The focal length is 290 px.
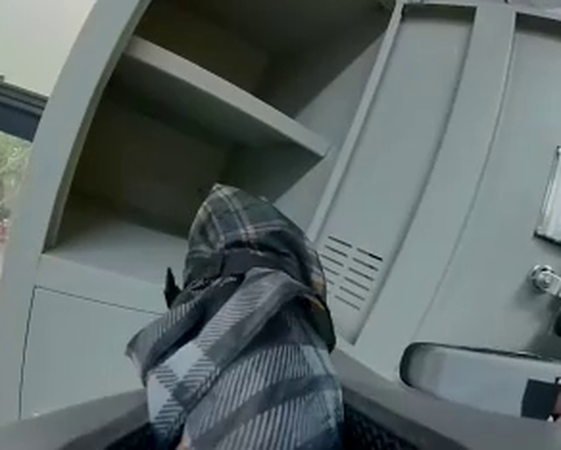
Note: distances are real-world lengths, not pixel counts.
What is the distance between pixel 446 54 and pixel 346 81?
0.14 meters

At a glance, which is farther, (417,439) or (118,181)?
(118,181)

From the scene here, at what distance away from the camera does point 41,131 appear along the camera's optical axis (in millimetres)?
174

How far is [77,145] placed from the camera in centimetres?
19.8

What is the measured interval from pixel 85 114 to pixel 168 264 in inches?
7.35

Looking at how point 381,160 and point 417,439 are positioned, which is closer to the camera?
point 417,439

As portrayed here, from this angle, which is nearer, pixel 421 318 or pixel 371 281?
pixel 421 318

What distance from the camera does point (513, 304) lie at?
213mm

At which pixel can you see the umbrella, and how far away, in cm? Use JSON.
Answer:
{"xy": [246, 375], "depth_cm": 7.0}

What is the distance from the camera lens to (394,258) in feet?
0.90

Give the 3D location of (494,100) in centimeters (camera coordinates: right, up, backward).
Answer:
(20.9, 12.2, -24.3)

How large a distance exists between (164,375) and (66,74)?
0.23 metres

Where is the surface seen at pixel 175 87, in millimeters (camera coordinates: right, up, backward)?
(-118, 161, -307)

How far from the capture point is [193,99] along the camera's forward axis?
1.112 ft

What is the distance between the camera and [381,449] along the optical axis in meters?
0.07

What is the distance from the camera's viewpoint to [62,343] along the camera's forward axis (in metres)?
0.21

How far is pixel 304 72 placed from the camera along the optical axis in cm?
49.4

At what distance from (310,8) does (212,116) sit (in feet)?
0.79
